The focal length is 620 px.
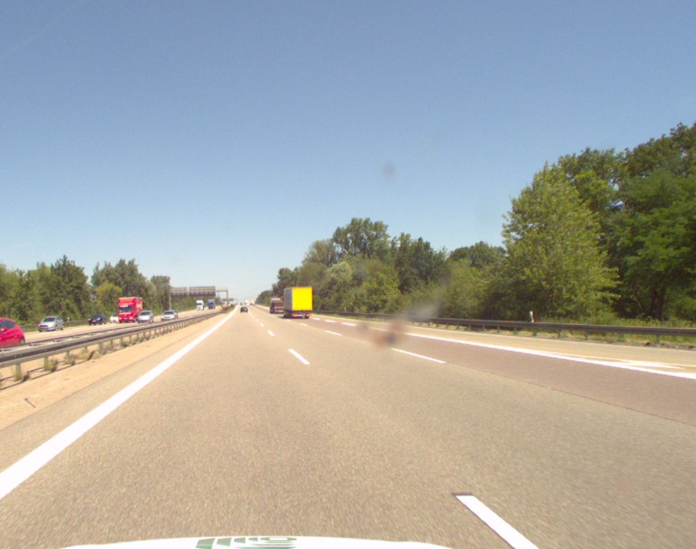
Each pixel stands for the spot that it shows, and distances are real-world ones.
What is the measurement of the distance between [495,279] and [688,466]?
130ft

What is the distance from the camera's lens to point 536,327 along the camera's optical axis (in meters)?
34.8

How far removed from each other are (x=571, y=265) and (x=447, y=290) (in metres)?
14.5

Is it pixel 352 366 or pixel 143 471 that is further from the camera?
pixel 352 366

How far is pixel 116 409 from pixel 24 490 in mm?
4222

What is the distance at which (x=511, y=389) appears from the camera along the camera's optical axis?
465 inches

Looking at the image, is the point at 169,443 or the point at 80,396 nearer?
the point at 169,443

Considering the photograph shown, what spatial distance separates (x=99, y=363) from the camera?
56.0 feet

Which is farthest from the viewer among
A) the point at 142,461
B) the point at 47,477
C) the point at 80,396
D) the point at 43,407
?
the point at 80,396

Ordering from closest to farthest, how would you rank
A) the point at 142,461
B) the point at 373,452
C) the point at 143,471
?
the point at 143,471 → the point at 142,461 → the point at 373,452

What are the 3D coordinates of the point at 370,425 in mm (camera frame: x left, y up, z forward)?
(-227, -1935, 8089)

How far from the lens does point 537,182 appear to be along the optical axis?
1647 inches

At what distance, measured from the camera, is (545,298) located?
41034mm

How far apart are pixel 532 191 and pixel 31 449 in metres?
39.7

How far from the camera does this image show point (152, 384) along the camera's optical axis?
39.2ft

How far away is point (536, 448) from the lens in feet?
22.8

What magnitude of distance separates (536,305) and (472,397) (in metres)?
30.4

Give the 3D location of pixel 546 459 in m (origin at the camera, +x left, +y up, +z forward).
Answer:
(-1.88, -1.82, 6.49)

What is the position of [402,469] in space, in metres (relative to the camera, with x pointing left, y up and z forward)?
(-0.45, -1.79, 5.83)

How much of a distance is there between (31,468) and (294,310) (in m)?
72.3

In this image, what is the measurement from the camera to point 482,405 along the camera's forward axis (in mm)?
9944

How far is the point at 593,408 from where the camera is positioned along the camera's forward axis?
9804mm

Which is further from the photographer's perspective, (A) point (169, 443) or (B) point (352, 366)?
(B) point (352, 366)
